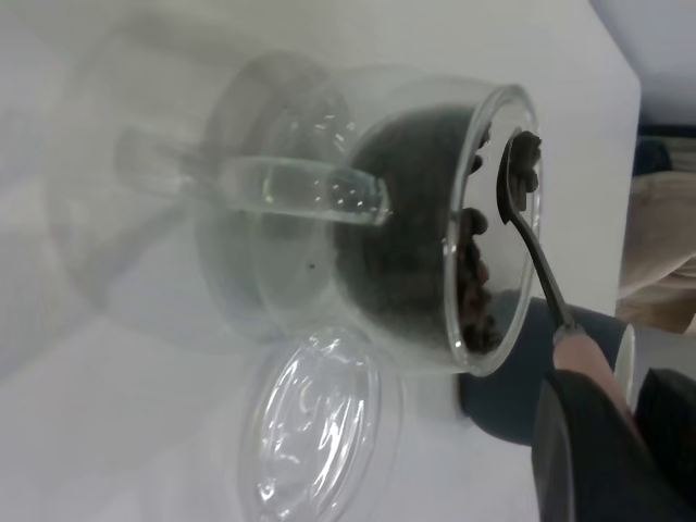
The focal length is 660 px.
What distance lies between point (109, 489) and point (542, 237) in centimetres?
44.0

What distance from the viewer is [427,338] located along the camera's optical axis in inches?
7.66

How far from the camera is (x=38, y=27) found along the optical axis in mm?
155

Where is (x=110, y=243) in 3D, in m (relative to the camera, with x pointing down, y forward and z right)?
(-0.007, 0.179, -0.065)

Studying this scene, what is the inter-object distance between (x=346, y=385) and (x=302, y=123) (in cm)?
11.9

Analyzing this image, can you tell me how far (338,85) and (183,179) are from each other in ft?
0.30

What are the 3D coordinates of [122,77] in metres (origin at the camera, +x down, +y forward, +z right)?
(-0.050, 0.176, -0.061)

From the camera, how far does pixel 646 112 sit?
3.397ft

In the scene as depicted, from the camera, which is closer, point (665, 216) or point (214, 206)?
point (214, 206)

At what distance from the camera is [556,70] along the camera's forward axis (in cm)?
52.8

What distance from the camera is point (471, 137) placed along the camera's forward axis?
0.18 m

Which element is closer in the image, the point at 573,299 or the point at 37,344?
the point at 37,344

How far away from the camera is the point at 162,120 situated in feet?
0.62

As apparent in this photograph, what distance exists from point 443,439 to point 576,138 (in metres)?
0.34

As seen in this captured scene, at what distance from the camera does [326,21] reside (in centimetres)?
25.2

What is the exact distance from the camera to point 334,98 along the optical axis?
262mm
